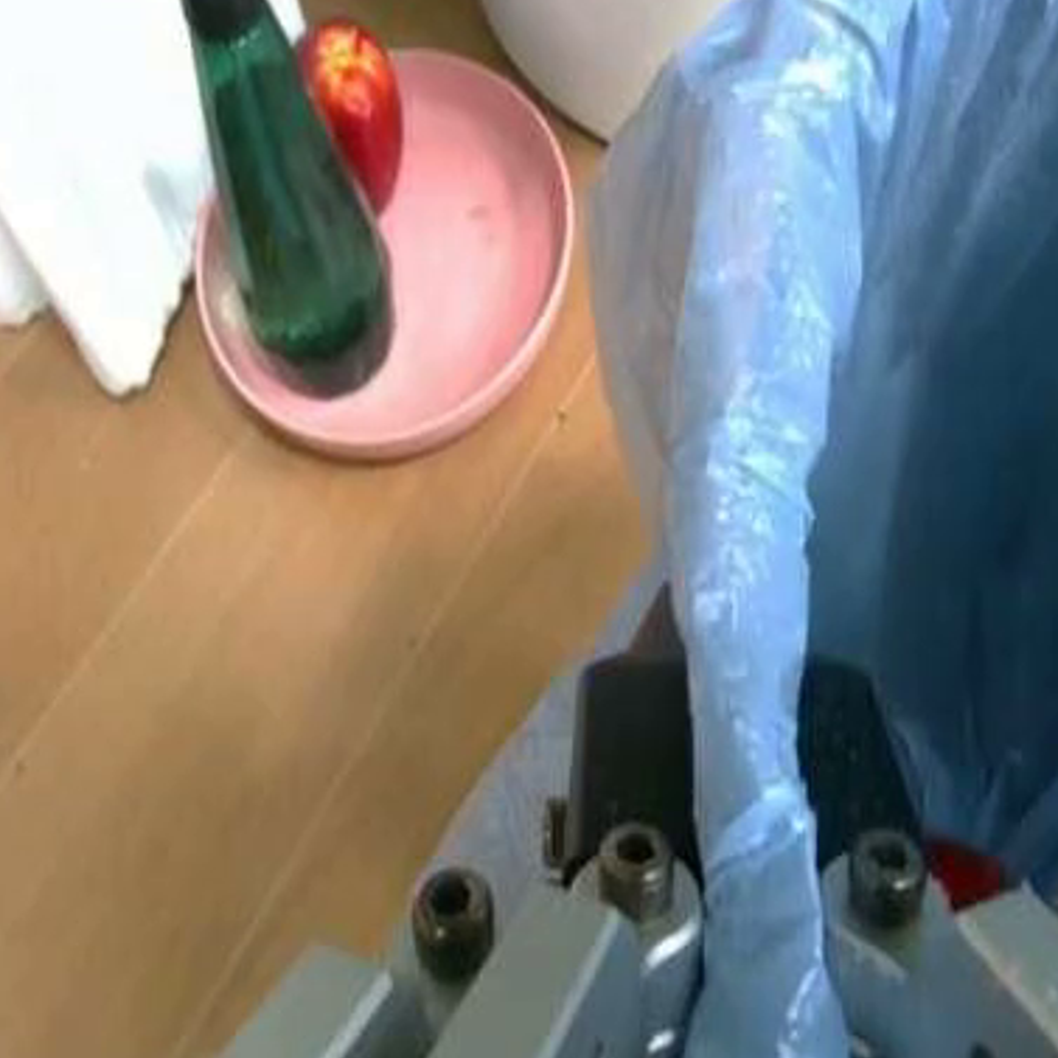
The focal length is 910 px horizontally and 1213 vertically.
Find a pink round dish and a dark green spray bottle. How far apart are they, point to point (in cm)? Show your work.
Pink round dish: at (439, 270), depth ≈ 53.1 cm
Dark green spray bottle: at (287, 195), depth ≈ 42.4 cm
Difference in the image plane ≈ 4.9 cm
Depth difference = 53.1 - 42.4 = 10.7 cm
Total distance = sqrt(difference in the image plane^2 + depth difference^2) = sqrt(4.9^2 + 10.7^2) = 11.8 cm
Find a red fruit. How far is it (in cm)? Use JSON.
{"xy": [355, 102], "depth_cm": 48.0}
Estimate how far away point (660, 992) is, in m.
0.092
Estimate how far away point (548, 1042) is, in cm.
7.3
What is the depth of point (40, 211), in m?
0.420
